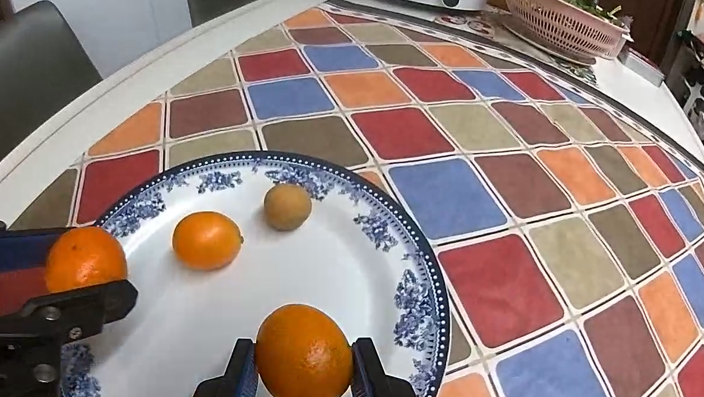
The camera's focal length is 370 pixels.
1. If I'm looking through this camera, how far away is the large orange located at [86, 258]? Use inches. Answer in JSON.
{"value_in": 5.2}
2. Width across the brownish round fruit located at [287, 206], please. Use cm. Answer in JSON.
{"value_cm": 2.8}
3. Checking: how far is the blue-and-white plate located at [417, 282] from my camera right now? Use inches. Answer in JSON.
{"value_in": 7.3}
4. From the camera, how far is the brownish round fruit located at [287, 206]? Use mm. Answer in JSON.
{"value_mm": 205}
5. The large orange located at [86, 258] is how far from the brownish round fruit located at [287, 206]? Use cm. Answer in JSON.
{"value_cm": 11.2}
